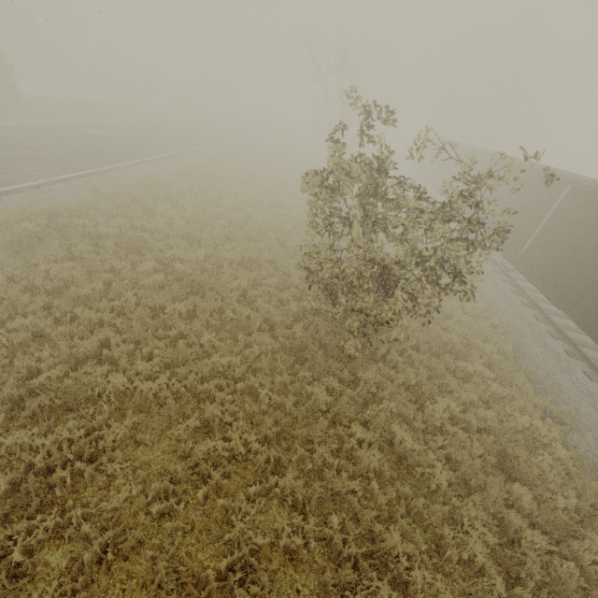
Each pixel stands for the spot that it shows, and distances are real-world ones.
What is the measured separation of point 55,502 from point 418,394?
731cm

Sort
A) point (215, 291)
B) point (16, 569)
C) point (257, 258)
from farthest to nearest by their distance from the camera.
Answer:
1. point (257, 258)
2. point (215, 291)
3. point (16, 569)

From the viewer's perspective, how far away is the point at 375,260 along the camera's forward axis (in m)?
7.16

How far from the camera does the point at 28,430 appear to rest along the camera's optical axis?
4.74 m

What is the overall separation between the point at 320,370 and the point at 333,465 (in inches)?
84.0

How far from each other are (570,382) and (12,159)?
2247cm

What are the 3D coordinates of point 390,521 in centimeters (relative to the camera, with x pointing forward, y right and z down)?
(521, 159, 388)

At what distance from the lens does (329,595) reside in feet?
13.5

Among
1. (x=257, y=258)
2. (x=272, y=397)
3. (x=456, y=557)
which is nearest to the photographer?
(x=456, y=557)

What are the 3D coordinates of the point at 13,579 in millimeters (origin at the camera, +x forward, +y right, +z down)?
(3361, -3209, 3156)

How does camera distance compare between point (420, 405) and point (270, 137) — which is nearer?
point (420, 405)

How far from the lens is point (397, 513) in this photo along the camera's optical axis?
5168 mm

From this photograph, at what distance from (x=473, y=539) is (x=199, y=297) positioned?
7.80m

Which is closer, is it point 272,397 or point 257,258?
point 272,397

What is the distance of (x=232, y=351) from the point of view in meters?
7.42

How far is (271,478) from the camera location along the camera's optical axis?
4.92 m

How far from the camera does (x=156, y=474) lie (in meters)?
4.94

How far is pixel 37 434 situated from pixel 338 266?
6.27 meters

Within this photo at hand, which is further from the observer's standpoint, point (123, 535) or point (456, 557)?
point (456, 557)

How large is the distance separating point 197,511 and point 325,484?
205cm
